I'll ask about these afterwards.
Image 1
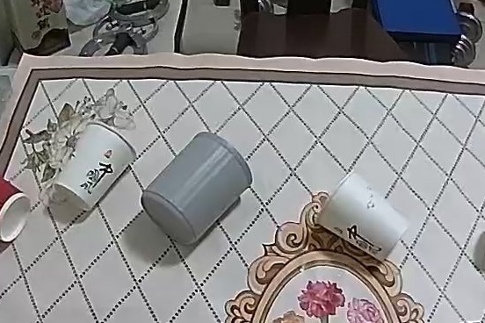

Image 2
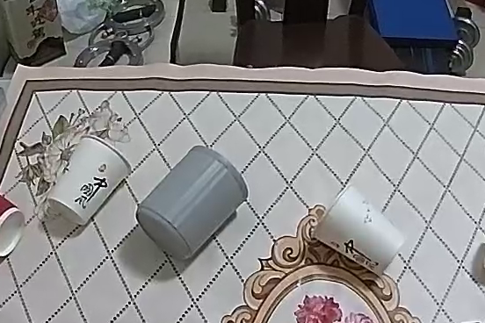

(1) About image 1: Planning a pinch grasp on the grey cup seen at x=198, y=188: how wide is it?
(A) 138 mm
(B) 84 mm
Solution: (B) 84 mm
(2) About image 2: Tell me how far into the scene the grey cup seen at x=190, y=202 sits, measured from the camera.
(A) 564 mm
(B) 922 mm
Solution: (A) 564 mm
